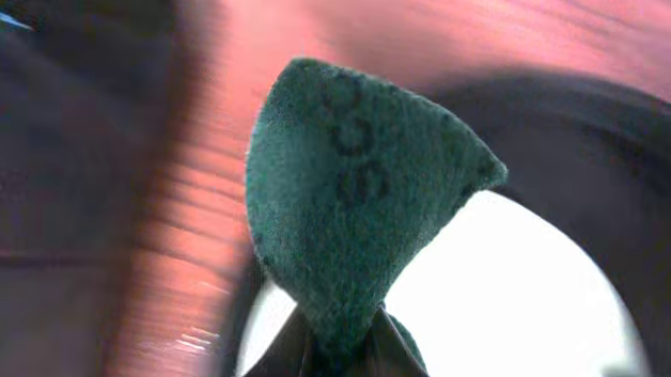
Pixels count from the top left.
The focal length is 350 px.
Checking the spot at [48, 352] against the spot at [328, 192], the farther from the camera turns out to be the spot at [48, 352].
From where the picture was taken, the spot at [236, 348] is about 7 inches away.
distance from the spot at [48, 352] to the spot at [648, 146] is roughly 14 inches
